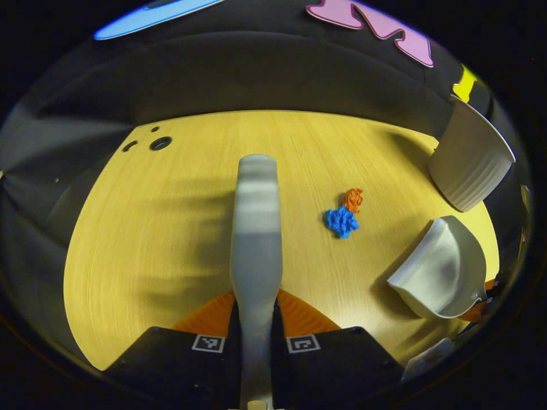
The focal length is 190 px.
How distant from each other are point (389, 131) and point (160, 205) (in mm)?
637

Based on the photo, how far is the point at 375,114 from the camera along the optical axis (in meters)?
0.441

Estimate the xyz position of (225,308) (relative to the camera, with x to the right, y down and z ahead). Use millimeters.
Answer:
(-31, 80, 102)

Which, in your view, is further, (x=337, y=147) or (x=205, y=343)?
(x=337, y=147)

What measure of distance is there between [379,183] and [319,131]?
195mm

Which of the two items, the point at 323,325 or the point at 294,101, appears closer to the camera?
the point at 323,325

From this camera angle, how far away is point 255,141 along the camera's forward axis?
1.129ft

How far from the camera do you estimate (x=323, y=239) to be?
0.228 metres

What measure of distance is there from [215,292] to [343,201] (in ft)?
0.728

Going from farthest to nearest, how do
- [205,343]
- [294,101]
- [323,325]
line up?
[294,101]
[323,325]
[205,343]

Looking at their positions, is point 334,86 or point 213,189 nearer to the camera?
point 213,189

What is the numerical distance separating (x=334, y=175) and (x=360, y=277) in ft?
0.630

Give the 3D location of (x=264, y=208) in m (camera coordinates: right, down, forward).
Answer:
(-0.007, 0.003, 0.128)

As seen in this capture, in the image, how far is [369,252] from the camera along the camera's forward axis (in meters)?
0.218

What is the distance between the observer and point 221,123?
38.8cm

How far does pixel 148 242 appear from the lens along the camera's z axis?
0.662 feet

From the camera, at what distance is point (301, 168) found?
0.305m

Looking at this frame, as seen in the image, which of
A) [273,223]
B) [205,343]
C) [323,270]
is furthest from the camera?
[323,270]

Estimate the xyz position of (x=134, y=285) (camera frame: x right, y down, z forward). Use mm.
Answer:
(-175, 119, 161)

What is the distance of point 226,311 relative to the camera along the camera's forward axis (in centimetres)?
9.9

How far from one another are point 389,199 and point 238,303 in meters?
0.297

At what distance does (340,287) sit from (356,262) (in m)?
0.044

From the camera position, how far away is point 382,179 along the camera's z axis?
11.96 inches
